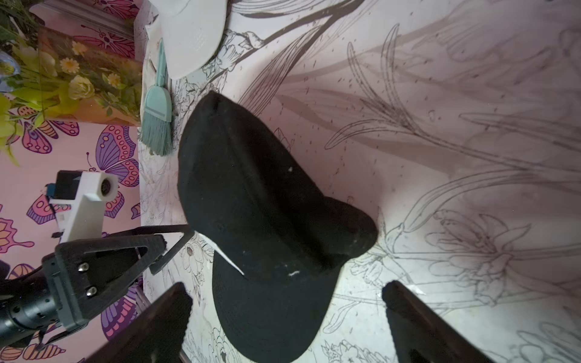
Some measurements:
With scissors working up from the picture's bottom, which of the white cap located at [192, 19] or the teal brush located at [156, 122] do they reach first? The teal brush.
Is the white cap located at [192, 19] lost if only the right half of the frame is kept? Yes.
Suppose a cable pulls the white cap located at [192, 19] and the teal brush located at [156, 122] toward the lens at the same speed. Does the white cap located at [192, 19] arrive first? Yes.
